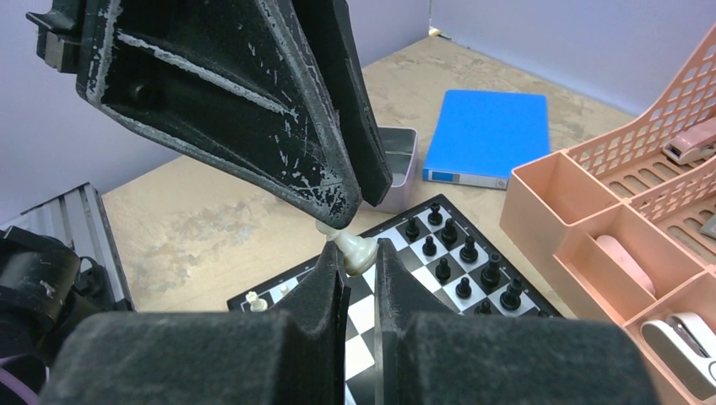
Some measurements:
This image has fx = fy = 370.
larger camera distance pixel (460, 240) or pixel (131, 346)	pixel (460, 240)
camera-to-pixel (637, 63) distance (centimeters)	52.1
estimated 3D distance, pixel (610, 68) to pixel (41, 304) (centimeters)	75.0
foreground pick, pixel (501, 29) vs pixel (471, 199)	pixel (471, 199)
shallower of pixel (610, 68) and pixel (41, 304)	pixel (41, 304)
